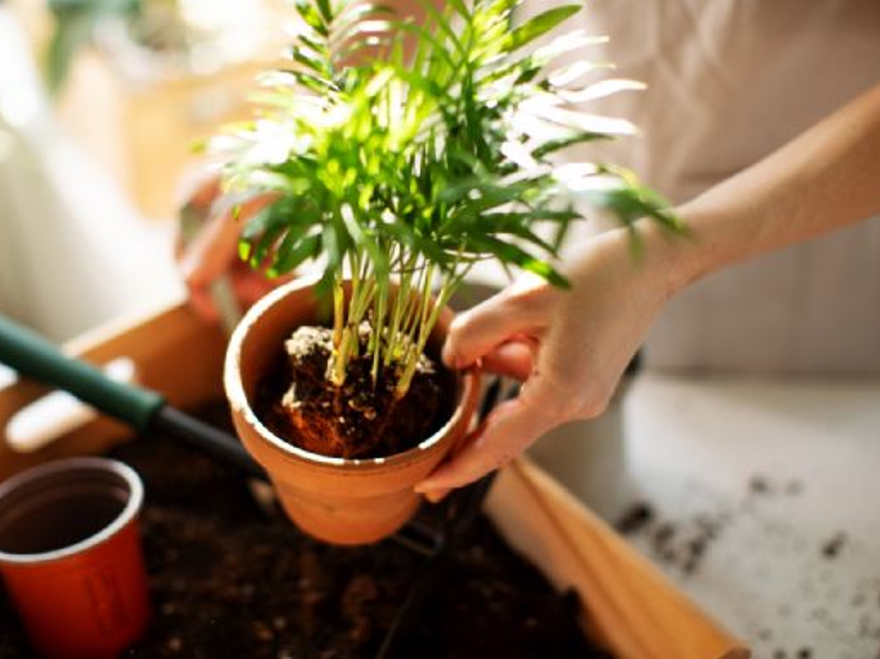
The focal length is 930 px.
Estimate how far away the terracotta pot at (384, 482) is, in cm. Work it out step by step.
Opposite edges: (227, 344), (441, 463)
Physical span ≈ 17.3 cm
Span in the image = √((441 − 227)² + (463 − 344)²) = 245 px
Distance = focal length × physical span / span in the image = 930 × 17.3 / 245 = 65.7 cm
